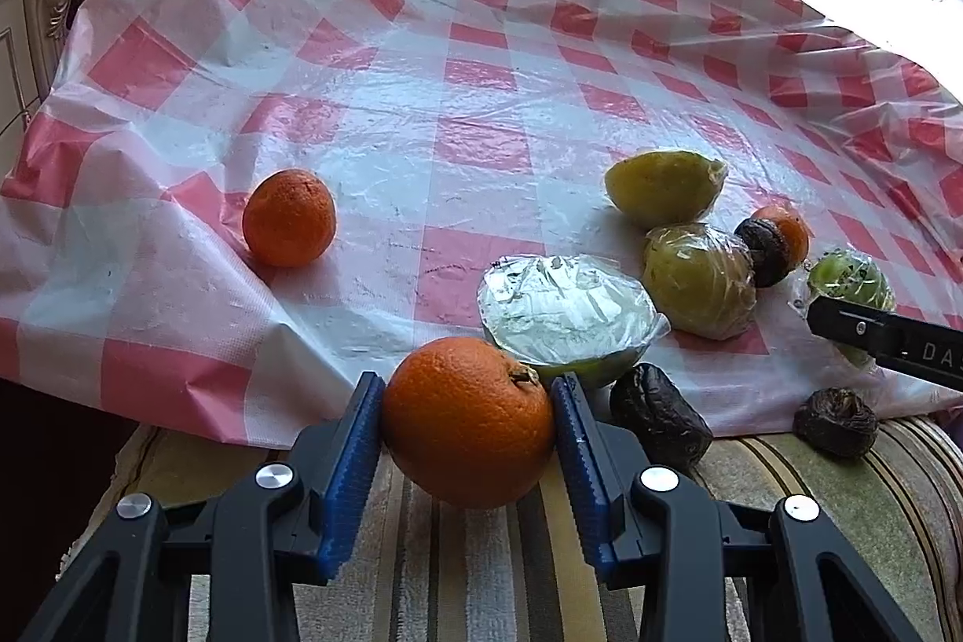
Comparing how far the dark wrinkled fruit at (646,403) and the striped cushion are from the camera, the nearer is the striped cushion.
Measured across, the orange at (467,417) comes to 41 mm.
